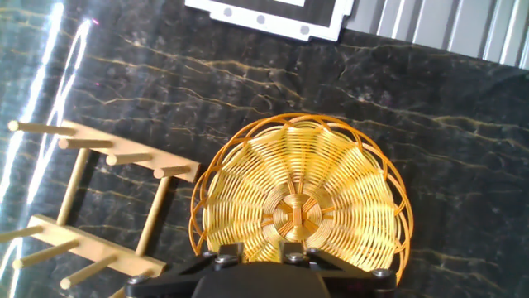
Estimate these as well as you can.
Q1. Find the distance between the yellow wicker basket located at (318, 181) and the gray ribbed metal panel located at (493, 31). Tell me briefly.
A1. 25.1 centimeters or so.

